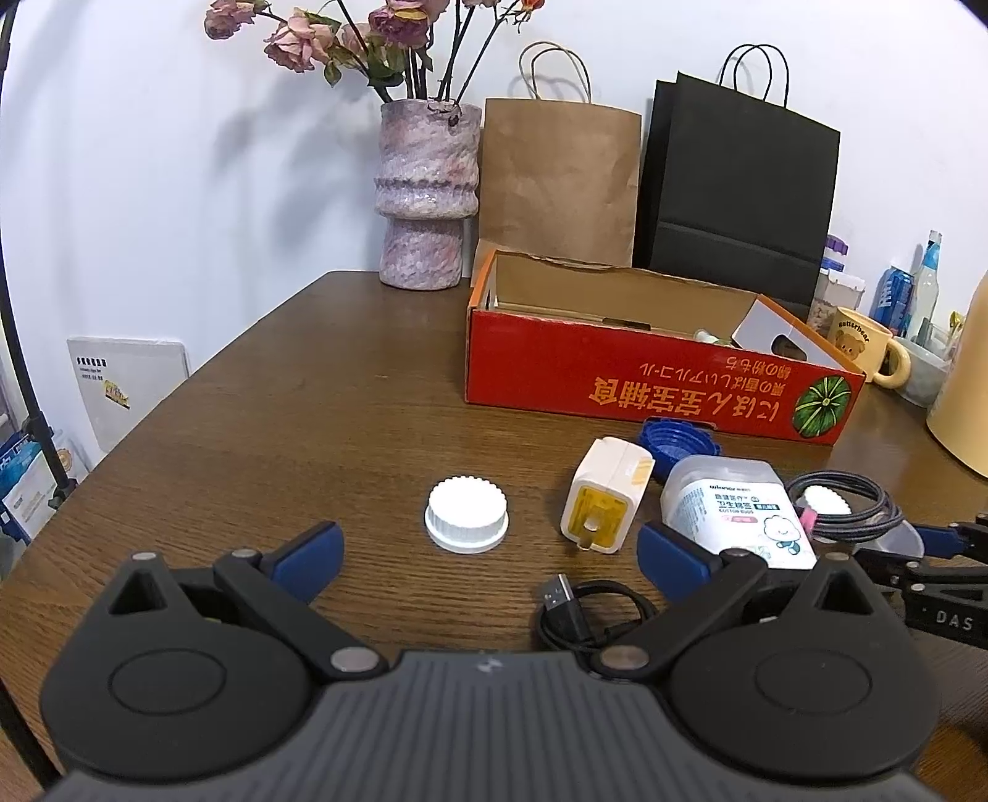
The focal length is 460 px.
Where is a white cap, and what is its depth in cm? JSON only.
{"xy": [468, 508], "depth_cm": 21.3}
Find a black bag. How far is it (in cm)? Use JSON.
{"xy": [735, 198], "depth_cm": 47.1}
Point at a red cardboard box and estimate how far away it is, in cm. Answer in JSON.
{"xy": [557, 338], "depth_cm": 29.4}
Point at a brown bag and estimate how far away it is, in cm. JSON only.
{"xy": [557, 163], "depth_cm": 51.7}
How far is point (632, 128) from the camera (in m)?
0.493
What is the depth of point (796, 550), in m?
0.162
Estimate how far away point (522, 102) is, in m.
0.495
